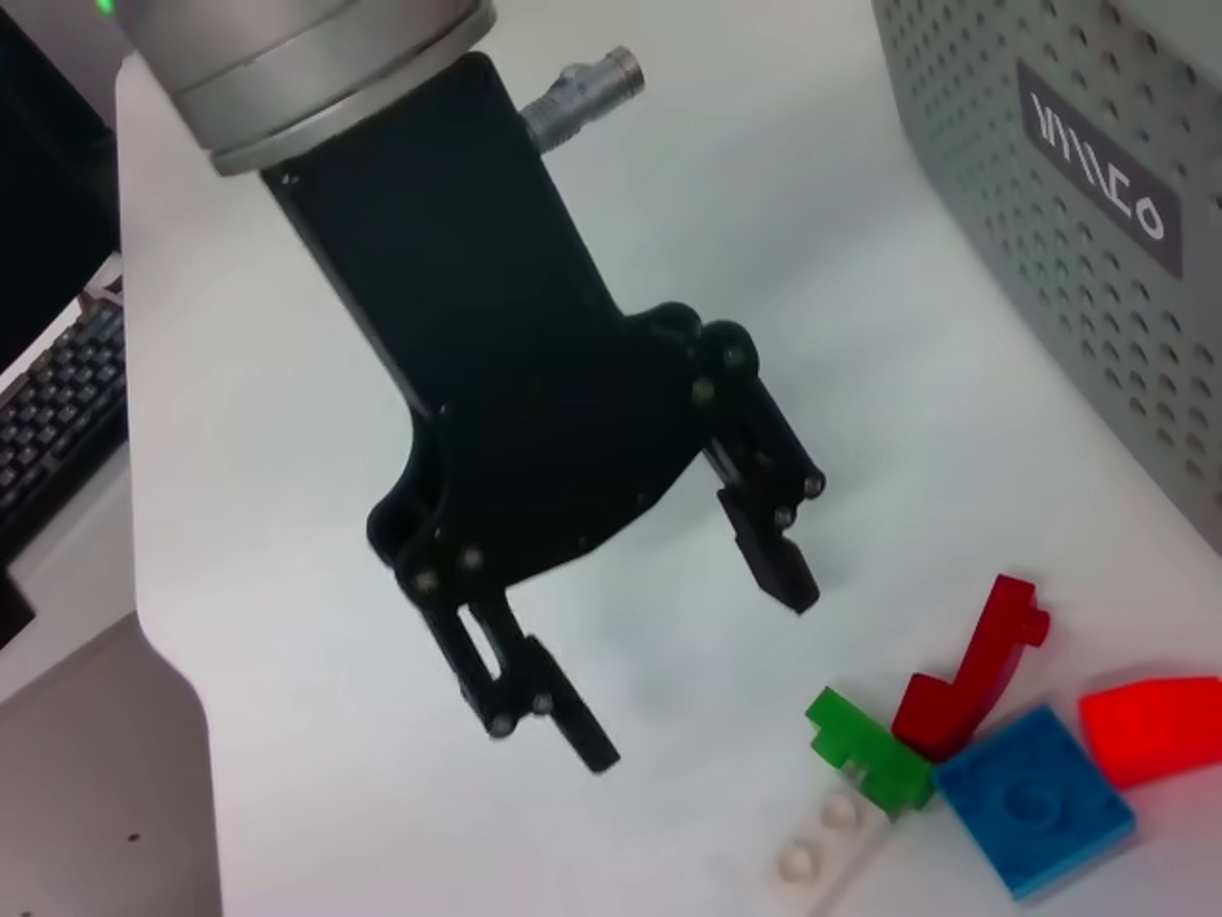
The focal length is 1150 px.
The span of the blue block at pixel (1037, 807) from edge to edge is 3 cm.
